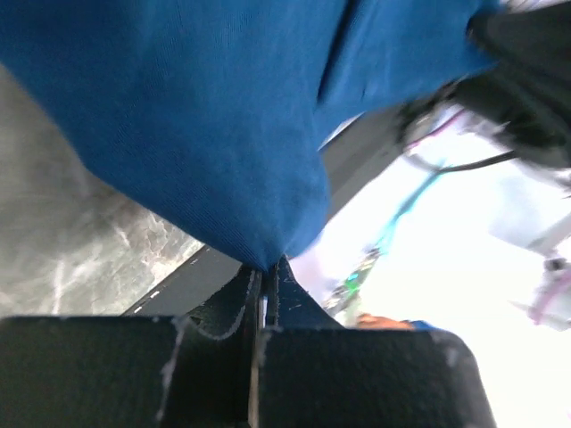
Report the depth value at the spot at pixel [424, 69]. 20.9 cm
From where this photo was taken, how far away is the spot at pixel [232, 201]? 13.5 cm
From the camera's point of view, is the spot at pixel [127, 281] more than 7 cm away? (Y/N) Y
What distance separates the spot at pixel [69, 412] from the camera? 2.9 cm
How much farther off is the spot at pixel [262, 45] than the spot at pixel [257, 283]? 2.3 cm
Estimate how far from the lens the spot at pixel [62, 182] is. 10.5 cm
Checking: how far is the spot at pixel [257, 283] from the spot at pixel [262, 45]? 8.6 cm
